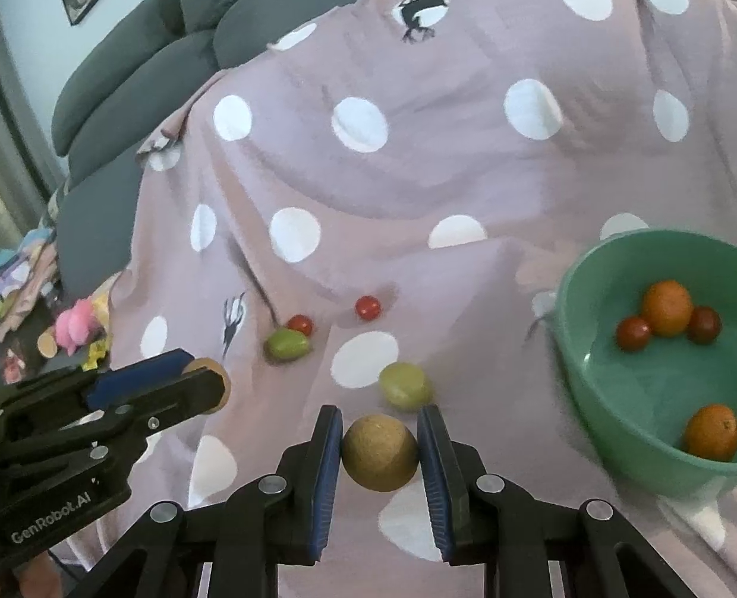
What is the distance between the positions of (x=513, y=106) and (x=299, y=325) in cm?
34.1

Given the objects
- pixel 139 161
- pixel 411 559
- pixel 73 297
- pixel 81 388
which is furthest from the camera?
pixel 73 297

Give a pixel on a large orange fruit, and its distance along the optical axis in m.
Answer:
(667, 307), 0.212 m

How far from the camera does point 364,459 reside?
0.104m

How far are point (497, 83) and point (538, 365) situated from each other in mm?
303

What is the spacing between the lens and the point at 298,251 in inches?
17.07

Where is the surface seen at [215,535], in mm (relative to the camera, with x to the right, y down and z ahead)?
(-34, 50, 62)

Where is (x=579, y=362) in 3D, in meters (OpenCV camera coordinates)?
(0.106, 0.031, 0.161)

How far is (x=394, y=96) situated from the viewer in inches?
14.52

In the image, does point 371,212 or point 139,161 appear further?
point 139,161

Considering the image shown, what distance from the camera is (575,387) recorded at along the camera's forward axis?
175 mm

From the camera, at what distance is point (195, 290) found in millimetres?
480

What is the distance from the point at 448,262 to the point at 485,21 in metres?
0.287

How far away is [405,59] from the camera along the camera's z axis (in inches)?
13.82

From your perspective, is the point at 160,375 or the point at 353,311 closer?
the point at 160,375

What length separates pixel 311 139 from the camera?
1.367ft

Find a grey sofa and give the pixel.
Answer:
(143,44)

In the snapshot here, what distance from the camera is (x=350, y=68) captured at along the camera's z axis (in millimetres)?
373

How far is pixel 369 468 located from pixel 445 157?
0.366 m
